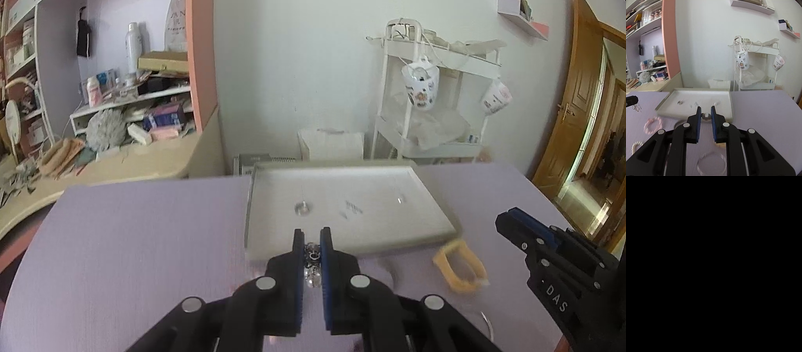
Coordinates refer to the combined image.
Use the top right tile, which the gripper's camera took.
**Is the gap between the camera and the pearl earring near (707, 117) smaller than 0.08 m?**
nope

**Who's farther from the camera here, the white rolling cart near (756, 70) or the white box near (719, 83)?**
the white box

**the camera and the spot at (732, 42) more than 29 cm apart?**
yep

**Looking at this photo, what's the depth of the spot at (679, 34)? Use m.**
0.679 m

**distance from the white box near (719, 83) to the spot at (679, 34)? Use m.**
0.669 m

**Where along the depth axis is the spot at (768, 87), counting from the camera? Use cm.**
63.0 cm

